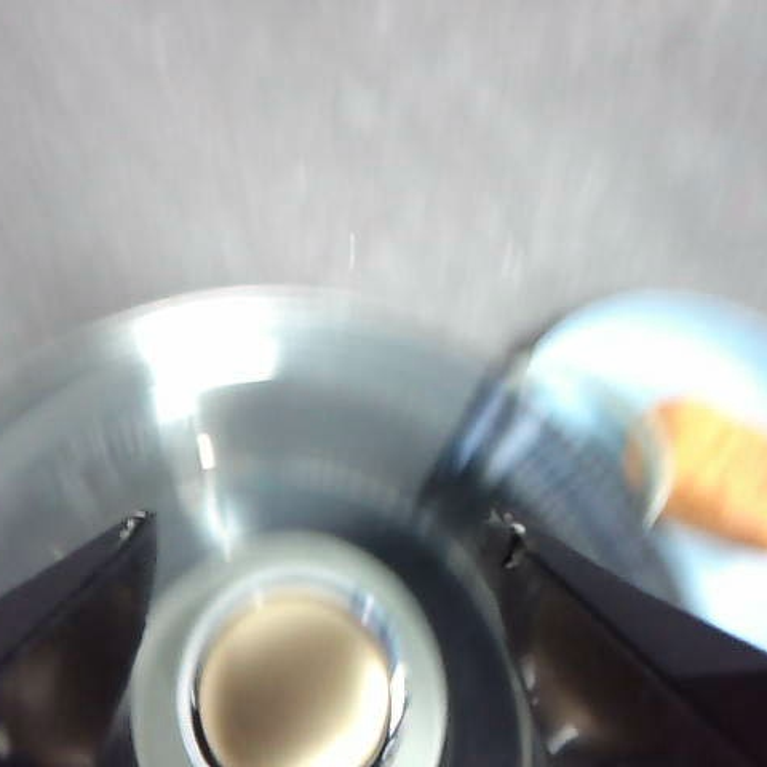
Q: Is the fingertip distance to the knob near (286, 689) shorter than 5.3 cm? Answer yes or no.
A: Yes.
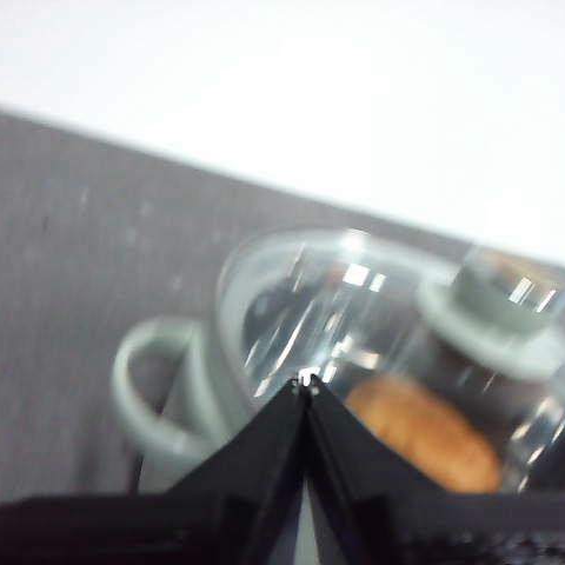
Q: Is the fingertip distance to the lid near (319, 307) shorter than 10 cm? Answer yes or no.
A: No.
